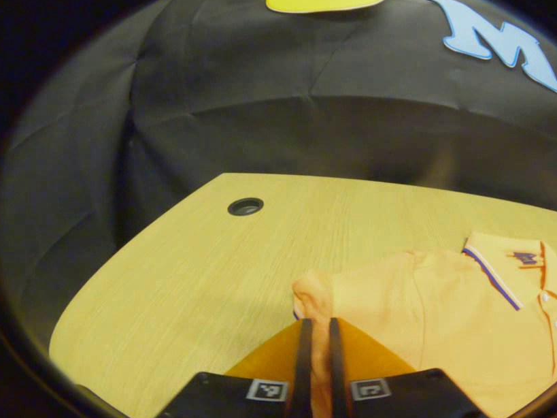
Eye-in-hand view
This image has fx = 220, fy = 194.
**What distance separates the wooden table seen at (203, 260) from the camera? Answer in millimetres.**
Close to 232 millimetres.

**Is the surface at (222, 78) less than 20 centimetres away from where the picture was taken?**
no

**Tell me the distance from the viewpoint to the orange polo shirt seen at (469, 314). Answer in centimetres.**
11.1 centimetres from the camera.

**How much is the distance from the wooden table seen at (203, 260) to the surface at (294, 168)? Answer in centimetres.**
Roughly 34.4 centimetres.

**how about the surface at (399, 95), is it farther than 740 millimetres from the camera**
no

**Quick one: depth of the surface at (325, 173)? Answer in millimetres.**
Close to 479 millimetres.

